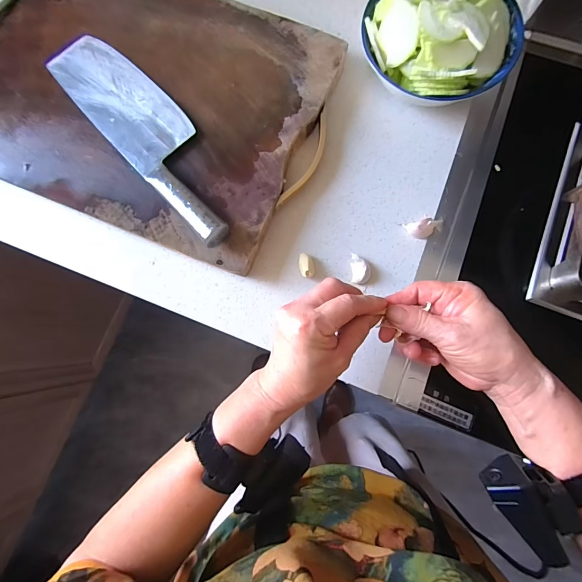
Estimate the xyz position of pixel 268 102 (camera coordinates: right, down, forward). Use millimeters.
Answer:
(-26, -220, 381)

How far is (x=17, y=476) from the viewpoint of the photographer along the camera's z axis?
867 mm

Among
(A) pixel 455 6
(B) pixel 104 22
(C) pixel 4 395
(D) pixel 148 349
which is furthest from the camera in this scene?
(D) pixel 148 349

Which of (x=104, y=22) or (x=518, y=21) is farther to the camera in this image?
(x=104, y=22)

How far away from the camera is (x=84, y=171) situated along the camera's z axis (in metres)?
0.379

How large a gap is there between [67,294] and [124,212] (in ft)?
1.929

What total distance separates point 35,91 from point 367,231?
1.417 ft

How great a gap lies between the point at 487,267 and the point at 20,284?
0.901m

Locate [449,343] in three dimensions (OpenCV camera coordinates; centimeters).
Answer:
(12.1, 4.0, 25.1)

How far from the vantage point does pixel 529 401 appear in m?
0.243

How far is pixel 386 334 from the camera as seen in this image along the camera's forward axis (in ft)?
0.924

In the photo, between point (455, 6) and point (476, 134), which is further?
point (476, 134)

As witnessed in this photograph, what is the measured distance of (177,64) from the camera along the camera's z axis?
1.289 feet

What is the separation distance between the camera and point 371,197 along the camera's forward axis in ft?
1.313

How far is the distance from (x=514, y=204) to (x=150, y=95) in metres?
0.547

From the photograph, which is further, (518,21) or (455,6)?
(518,21)

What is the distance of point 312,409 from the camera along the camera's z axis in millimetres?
899

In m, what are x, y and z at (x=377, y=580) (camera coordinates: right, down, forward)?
(0.057, 0.191, 0.219)

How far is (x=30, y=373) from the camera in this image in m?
0.809

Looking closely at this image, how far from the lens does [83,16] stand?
405 mm

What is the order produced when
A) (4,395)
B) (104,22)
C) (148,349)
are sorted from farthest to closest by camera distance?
(148,349) → (4,395) → (104,22)

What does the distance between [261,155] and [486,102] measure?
0.945ft

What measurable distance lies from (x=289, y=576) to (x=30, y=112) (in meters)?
0.527
